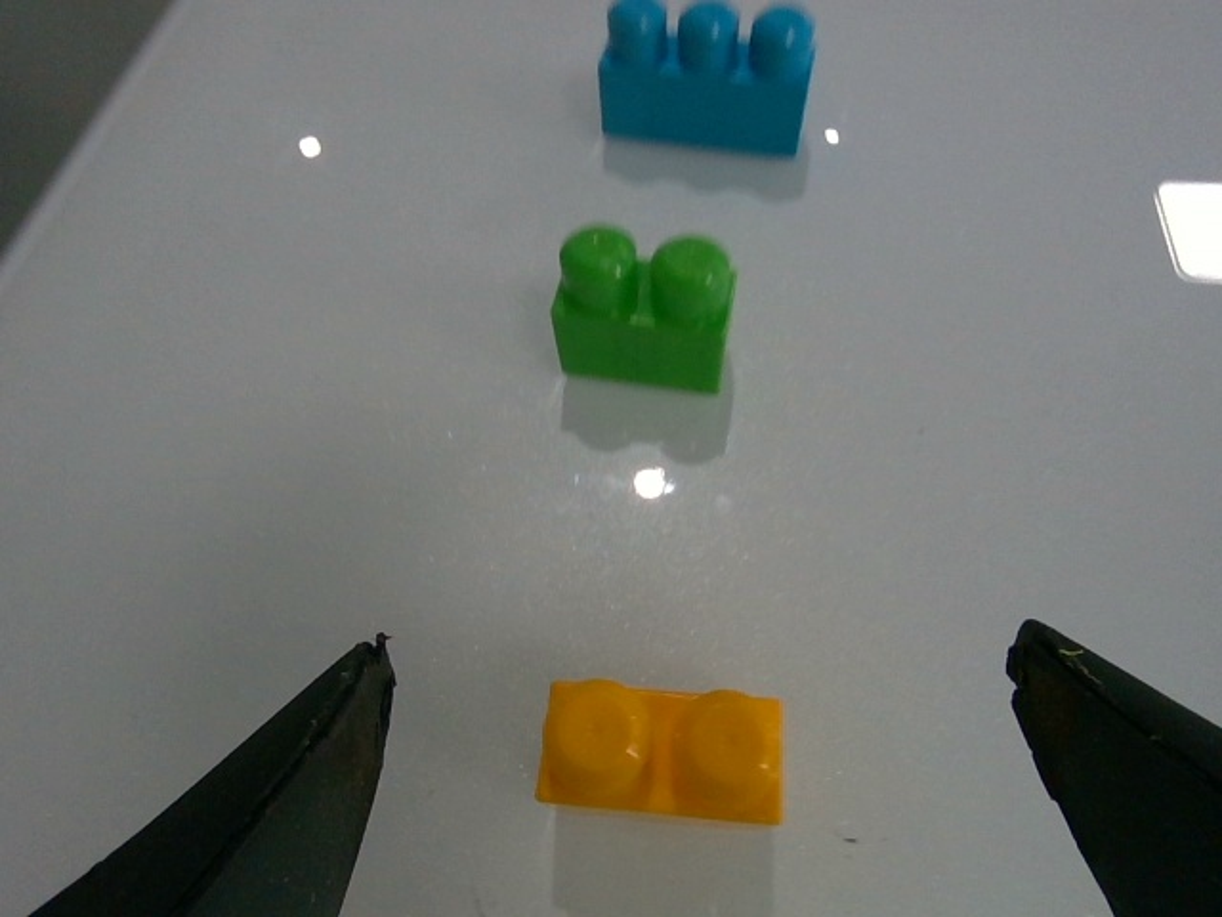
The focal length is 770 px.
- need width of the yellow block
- about 30 millimeters
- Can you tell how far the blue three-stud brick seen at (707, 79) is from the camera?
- about 338 millimeters
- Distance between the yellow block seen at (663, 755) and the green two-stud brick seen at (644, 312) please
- about 151 millimeters
